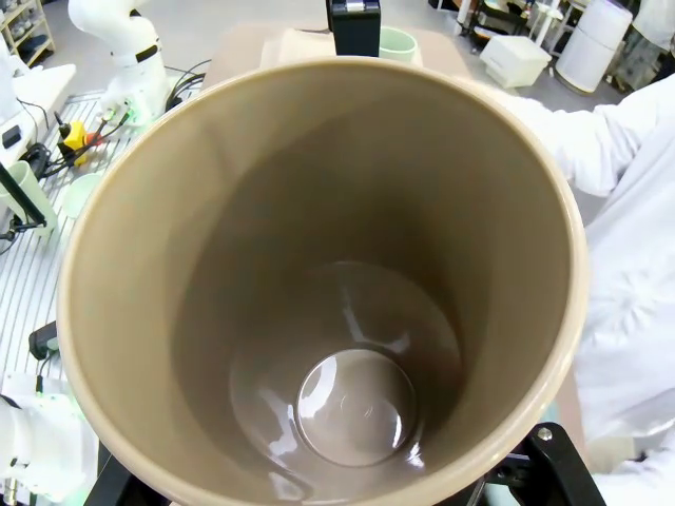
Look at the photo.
Looking through the camera, the surface at x=101, y=65 is about 212 cm away.
Between the surface at x=569, y=106 and the surface at x=101, y=65, the distance is 341 cm.
The depth at the surface at x=203, y=35 is 228 cm.
The distance between the lens and the surface at x=507, y=77 is 215 cm.
From where the picture was taken, the surface at x=24, y=272 is about 60 cm away.
